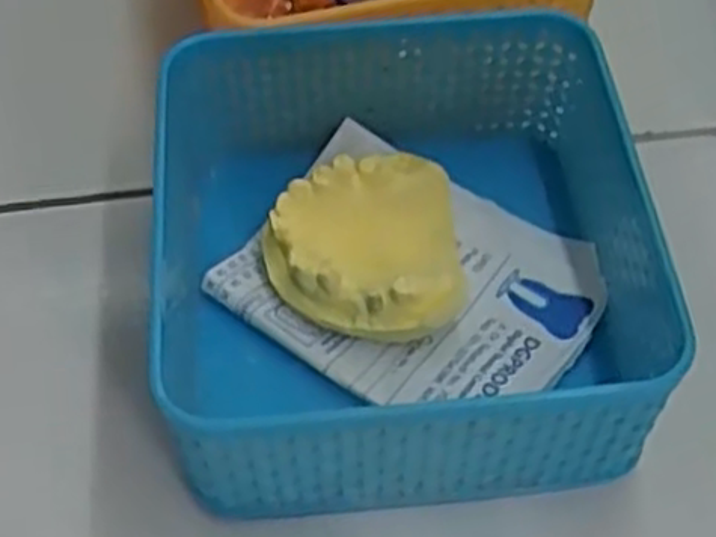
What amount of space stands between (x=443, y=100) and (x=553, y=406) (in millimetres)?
132

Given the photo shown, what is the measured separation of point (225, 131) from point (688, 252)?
18.1cm

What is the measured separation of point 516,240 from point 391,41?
0.075 meters

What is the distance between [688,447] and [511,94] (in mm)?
163

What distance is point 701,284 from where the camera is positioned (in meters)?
0.386

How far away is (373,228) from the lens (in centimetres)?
32.3

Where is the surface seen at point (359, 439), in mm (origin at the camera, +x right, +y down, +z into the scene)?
(0, 42, 251)

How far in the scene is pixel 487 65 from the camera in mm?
326

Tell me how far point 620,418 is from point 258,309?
113mm

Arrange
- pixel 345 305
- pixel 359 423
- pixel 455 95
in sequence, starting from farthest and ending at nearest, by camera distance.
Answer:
pixel 455 95 > pixel 345 305 > pixel 359 423

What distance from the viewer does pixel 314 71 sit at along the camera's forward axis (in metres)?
0.321

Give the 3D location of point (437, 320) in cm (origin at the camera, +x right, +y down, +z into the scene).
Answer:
(2.4, 1.5, 29.8)

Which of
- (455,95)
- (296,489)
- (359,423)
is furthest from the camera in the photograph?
(455,95)

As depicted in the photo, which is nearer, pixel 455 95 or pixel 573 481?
pixel 573 481

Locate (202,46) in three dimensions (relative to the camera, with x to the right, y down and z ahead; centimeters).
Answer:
(-4.7, -6.7, 30.3)

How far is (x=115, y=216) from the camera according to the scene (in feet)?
1.148

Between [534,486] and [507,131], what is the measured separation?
0.417 ft

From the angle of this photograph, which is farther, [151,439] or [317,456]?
[151,439]

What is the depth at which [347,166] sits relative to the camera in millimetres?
317

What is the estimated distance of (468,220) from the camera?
1.076ft

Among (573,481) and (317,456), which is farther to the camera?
(573,481)

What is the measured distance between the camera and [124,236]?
345mm

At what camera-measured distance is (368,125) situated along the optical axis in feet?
1.123
